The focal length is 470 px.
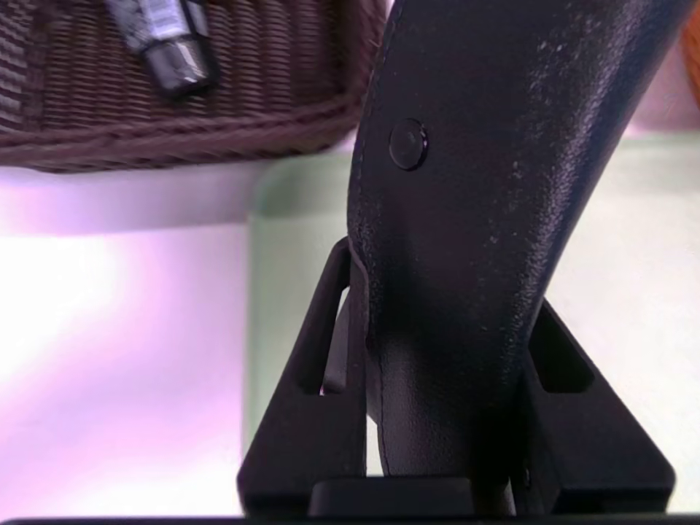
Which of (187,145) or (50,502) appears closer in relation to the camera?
(187,145)

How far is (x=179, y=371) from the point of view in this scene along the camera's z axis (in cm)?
32.1

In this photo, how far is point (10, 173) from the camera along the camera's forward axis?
14.55 inches

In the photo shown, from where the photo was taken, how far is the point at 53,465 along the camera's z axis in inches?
12.37

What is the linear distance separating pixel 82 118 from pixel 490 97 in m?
0.375

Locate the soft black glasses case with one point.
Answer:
(492, 218)

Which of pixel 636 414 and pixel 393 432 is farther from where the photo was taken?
pixel 636 414

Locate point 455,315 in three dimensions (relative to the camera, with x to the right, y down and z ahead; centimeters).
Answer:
(1.8, 0.9, 7.9)

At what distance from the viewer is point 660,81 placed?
0.335m

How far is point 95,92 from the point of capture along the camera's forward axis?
364 millimetres

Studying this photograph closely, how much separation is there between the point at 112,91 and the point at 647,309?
0.413m

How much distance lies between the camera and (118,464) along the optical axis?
31.0 centimetres

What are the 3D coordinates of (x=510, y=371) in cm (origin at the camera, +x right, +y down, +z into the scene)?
(2.8, 1.9, 7.9)

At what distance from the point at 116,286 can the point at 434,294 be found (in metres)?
0.314

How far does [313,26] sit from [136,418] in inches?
12.15

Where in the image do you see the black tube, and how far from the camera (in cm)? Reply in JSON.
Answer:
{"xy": [165, 40], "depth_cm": 30.1}

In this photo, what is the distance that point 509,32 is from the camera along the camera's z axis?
0.063 metres

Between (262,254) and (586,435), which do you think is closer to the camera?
(586,435)

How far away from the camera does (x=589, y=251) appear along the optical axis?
12.15 inches
